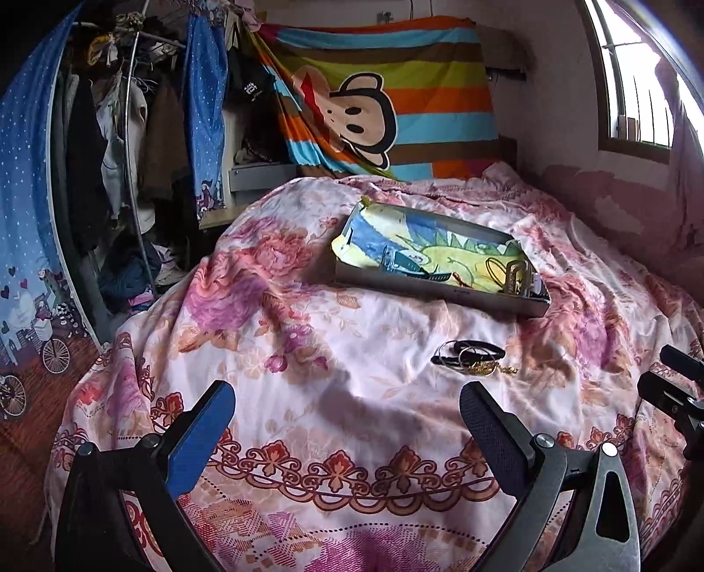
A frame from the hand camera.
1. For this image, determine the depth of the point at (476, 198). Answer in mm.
about 1274 millimeters
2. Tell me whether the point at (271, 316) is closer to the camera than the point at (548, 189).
yes
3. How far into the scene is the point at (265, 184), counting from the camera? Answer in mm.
about 1319 millimeters
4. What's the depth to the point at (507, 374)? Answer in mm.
about 272 millimeters
